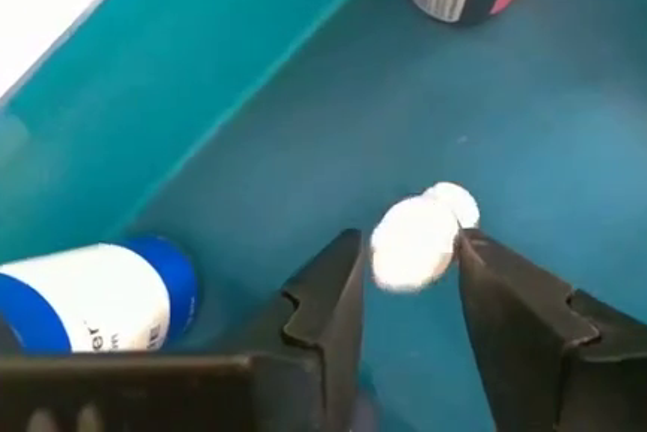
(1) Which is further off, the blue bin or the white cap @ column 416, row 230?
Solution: the blue bin
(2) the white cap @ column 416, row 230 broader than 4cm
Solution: no
